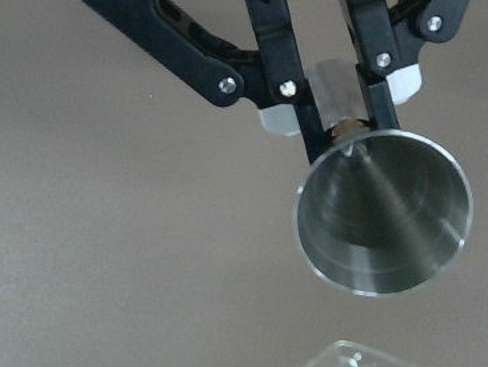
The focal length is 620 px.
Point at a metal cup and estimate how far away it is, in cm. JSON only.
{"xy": [386, 202], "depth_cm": 19.9}
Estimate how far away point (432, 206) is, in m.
0.181
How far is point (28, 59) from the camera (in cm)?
38.8
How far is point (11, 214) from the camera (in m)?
0.391
